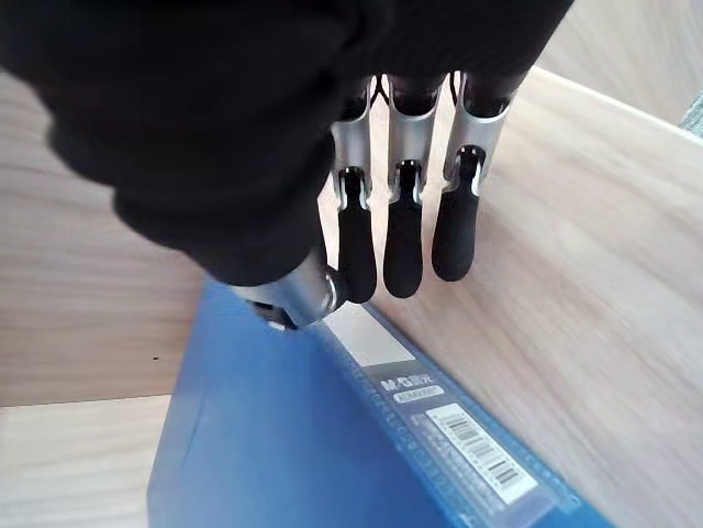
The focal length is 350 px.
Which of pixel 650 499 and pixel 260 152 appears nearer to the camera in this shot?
pixel 260 152

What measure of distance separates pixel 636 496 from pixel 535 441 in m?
0.026

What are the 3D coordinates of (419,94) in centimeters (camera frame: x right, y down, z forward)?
(2.6, -5.7, 10.7)

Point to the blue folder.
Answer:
(330, 441)

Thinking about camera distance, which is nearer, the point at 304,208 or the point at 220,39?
the point at 220,39

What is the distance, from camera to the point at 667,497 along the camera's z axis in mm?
85

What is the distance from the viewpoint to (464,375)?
128 millimetres

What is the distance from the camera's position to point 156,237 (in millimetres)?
59

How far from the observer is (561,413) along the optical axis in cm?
10.4

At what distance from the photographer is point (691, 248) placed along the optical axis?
8.5cm

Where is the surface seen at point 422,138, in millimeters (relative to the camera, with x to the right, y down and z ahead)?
(30, -48, 118)

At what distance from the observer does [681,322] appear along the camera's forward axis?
86mm

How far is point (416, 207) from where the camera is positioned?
0.426 feet

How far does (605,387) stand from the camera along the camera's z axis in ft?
0.318

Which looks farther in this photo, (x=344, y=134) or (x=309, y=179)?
(x=344, y=134)

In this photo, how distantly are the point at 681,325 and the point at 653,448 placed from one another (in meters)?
0.032

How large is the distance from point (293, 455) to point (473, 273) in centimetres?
9.0

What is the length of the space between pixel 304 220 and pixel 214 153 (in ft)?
0.073
